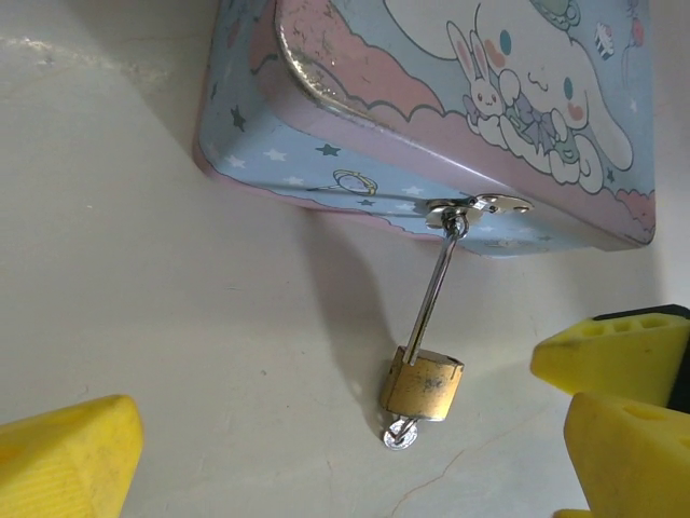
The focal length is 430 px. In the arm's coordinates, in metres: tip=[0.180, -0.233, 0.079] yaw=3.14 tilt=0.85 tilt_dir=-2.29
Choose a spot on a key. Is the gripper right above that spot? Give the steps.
Key: at (399, 435)
Going straight down, the gripper lands at: (239, 384)
Gap right in the image ~ 0.070 m
Gap up in the image ~ -0.028 m
Image right, in the arm's axes = (cos(yaw), sin(yaw)) = (cos(3.14), sin(3.14)) = (-1.000, 0.002)
Image up, in the arm's axes = (-sin(yaw), cos(yaw)) = (-0.002, -1.000)
Move = gap right * image right + gap up * image up = 0.070 * (-1.000, 0.002) + (-0.028) * (-0.002, -1.000) = (-0.070, 0.028) m
New position = tip + move = (0.180, -0.233) + (-0.070, 0.028) = (0.110, -0.205) m
Length of the move = sqrt((-0.070)**2 + 0.028**2) = 0.075 m
Lined up (within 0.02 m)? 0.075 >= 0.02, so no
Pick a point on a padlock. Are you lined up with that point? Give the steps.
Padlock: at (421, 386)
Going straight down, the gripper lands at: (239, 384)
Gap right in the image ~ 0.068 m
Gap up in the image ~ -0.005 m
Image right, in the arm's axes = (cos(yaw), sin(yaw)) = (cos(3.14), sin(3.14)) = (-1.000, 0.002)
Image up, in the arm's axes = (-sin(yaw), cos(yaw)) = (-0.002, -1.000)
Move = gap right * image right + gap up * image up = 0.068 * (-1.000, 0.002) + (-0.005) * (-0.002, -1.000) = (-0.068, 0.005) m
New position = tip + move = (0.180, -0.233) + (-0.068, 0.005) = (0.112, -0.228) m
Length of the move = sqrt((-0.068)**2 + 0.005**2) = 0.068 m
Lined up (within 0.02 m)? 0.068 >= 0.02, so no
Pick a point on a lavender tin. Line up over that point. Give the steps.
Lavender tin: at (453, 97)
Going straight down, the gripper lands at: (239, 384)
Gap right in the image ~ 0.028 m
Gap up in the image ~ 0.080 m
Image right, in the arm's axes = (cos(yaw), sin(yaw)) = (cos(3.14), sin(3.14)) = (-1.000, 0.002)
Image up, in the arm's axes = (-sin(yaw), cos(yaw)) = (-0.002, -1.000)
Move = gap right * image right + gap up * image up = 0.028 * (-1.000, 0.002) + 0.080 * (-0.002, -1.000) = (-0.028, -0.080) m
New position = tip + move = (0.180, -0.233) + (-0.028, -0.080) = (0.152, -0.313) m
Length of the move = sqrt((-0.028)**2 + (-0.080)**2) = 0.085 m
Lined up already (within 0.02 m)? 0.085 >= 0.02, so no
